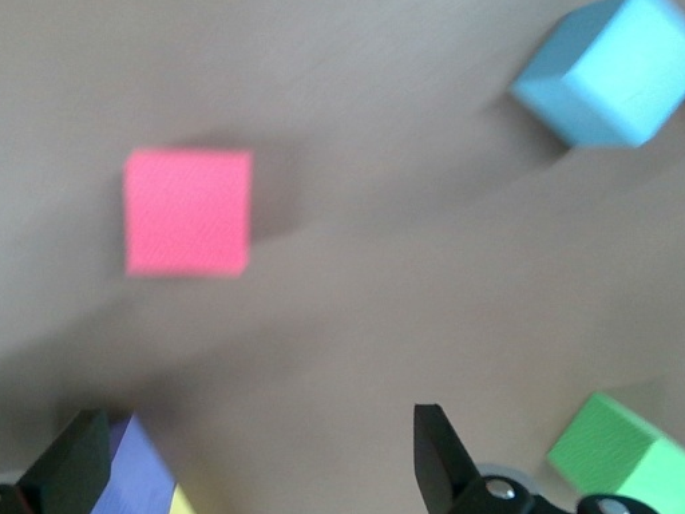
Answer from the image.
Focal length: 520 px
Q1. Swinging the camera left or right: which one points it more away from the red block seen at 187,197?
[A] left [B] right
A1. [B]

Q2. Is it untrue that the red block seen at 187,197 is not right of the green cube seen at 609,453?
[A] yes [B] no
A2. [B]

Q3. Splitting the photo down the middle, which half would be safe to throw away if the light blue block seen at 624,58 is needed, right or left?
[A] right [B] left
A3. [B]

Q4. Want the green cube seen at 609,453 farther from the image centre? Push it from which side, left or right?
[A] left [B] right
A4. [A]

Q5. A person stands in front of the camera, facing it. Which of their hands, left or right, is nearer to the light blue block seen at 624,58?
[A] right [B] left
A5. [B]

